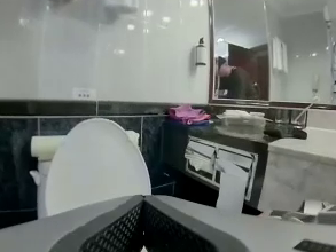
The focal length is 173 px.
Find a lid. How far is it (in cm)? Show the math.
Position in the image: (94, 161)
Opposite edges: (49, 171), (139, 152)
Apparent size = √((139 − 49)² + (171 − 152)²) = 92 px
Actual size ≈ 29.5 cm
Depth = focal length × actual size ÷ apparent size = 173 × 29.5 ÷ 92 = 55.5 cm
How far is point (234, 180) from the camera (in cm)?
53.7
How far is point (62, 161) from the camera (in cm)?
47.5
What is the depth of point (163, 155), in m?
0.914
